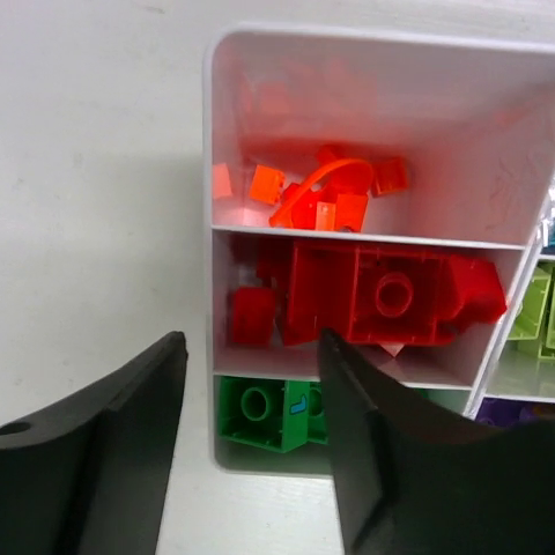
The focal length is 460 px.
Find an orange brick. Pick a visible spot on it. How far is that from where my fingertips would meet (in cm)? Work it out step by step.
Where the fingertips would meet: at (252, 339), depth ≈ 14.9 cm
Orange brick: at (267, 182), depth ≈ 21.8 cm
Forward = object depth - fingertip depth = 21.8 - 14.9 = 6.9 cm
Right of the fingertips ≈ 0.5 cm
Down from the fingertips ≈ -6.6 cm
Total distance = √(forward² + right² + down²) = √(6.9² + 0.5² + (-6.6)²) = 9.6 cm
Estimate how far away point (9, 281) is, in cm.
24.7
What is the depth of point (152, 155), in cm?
24.2
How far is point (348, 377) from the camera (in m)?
0.101
